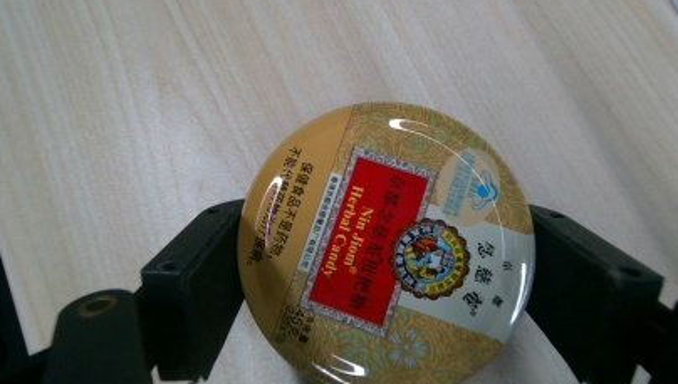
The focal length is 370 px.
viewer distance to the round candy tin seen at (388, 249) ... 7.2 cm.
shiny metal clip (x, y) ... Not in this picture.
